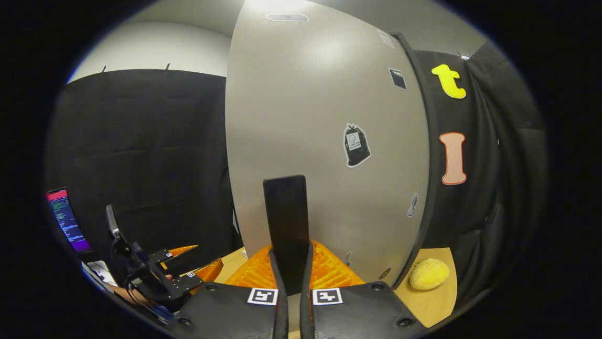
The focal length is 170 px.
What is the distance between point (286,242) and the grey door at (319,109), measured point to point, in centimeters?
12.6 cm

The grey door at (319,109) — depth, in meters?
0.137 m

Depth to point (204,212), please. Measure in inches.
29.2 in

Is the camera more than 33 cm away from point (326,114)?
No

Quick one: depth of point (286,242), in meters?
0.119 m

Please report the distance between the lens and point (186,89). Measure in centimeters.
62.7 cm

